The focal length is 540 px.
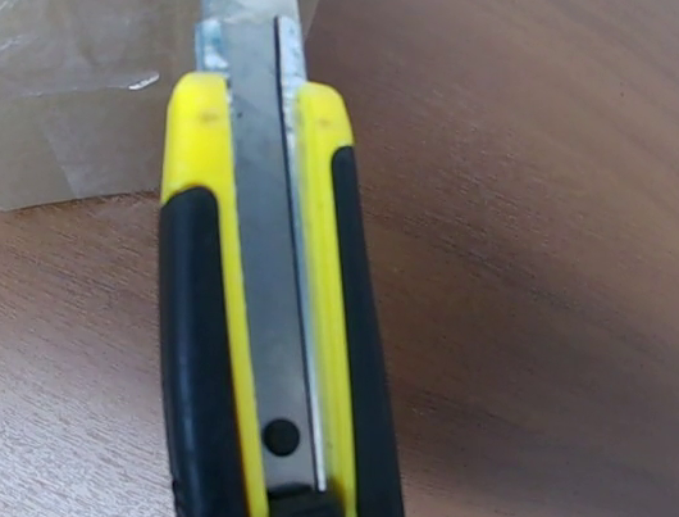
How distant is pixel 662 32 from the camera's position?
0.333 m

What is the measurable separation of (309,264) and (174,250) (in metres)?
0.018

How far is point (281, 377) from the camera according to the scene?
0.071 meters

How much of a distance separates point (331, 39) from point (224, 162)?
222 millimetres

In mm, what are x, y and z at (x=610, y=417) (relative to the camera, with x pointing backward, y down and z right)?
(-259, 86, 151)

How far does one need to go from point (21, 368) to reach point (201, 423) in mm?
194

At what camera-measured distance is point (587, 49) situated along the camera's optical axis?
0.306 metres

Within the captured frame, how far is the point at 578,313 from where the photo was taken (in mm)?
265

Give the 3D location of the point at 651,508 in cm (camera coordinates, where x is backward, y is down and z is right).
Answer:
(-25.4, 14.8, 19.2)

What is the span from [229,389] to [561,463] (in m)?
0.243

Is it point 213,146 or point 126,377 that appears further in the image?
point 126,377

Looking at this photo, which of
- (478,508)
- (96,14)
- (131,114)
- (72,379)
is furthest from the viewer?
(478,508)

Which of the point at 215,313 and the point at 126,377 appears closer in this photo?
the point at 215,313

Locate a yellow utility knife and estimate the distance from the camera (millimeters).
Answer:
[259,290], 73 millimeters

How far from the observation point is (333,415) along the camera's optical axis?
71mm

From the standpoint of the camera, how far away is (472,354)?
0.817ft

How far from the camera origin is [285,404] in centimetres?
7.1

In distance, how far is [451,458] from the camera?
23.8 centimetres
